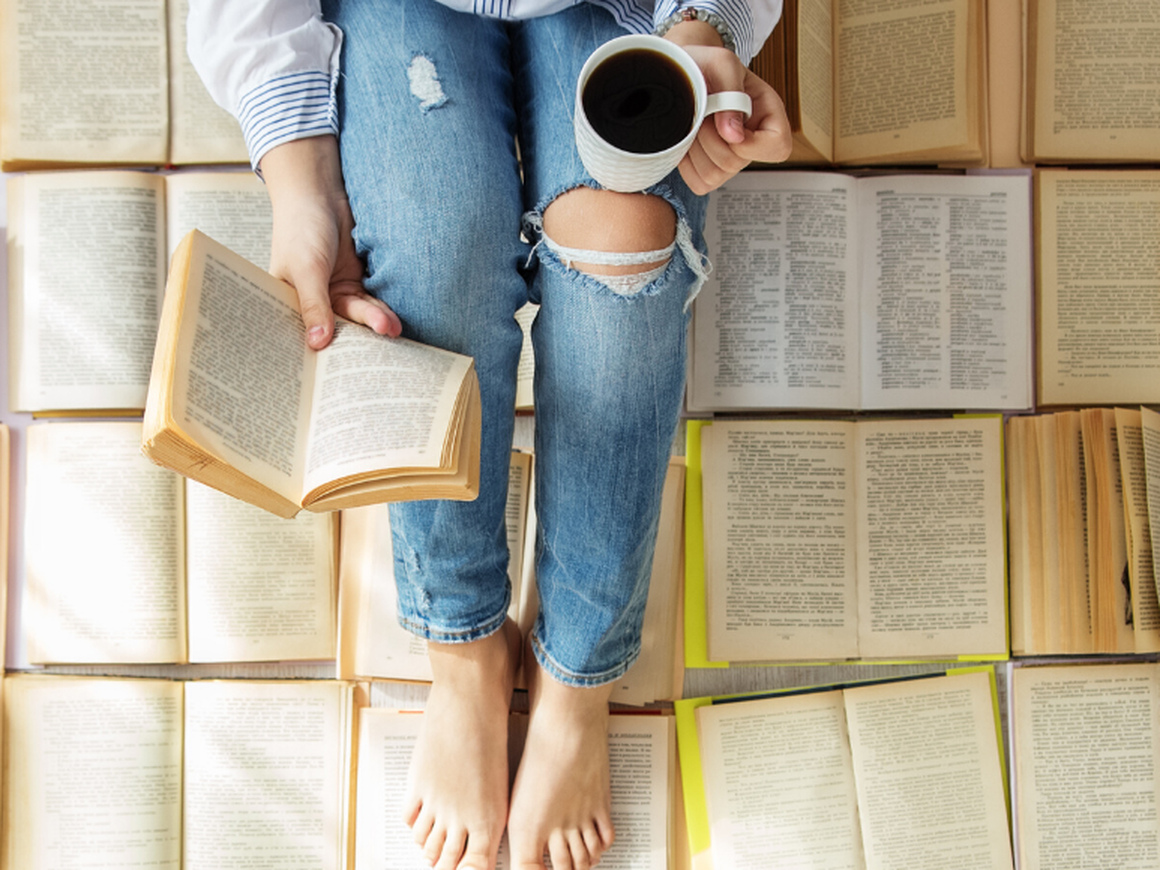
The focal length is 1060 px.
Input: Compared to the white coffee mug near 646,164, how much farther from the lens is pixel 1147,339?
a. 25.7 centimeters
b. 39.2 centimeters
Output: b
Input: Find the distance between the open book near 865,296 and the camera.
a. 186.2 centimeters
b. 95.8 centimeters
c. 361.7 centimeters
Output: b
Input: How far does the camera sit from pixel 827,722?
a. 54.0 centimeters
b. 94.5 centimeters
c. 30.9 centimeters
d. 165.2 centimeters
Output: b
Input: Give me the range from the camera to pixel 754,705.
a. 255.9 centimeters
b. 155.5 centimeters
c. 94.5 centimeters
d. 421.3 centimeters
Output: c
Input: please estimate depth for pixel 108,24
a. 141.4 centimeters
b. 95.3 centimeters
Output: b
Input: Now find how far the white coffee mug near 646,164 is from the open book near 865,296.
a. 47.2 centimeters
b. 23.2 centimeters
c. 195.3 centimeters
d. 96.0 centimeters
Output: a
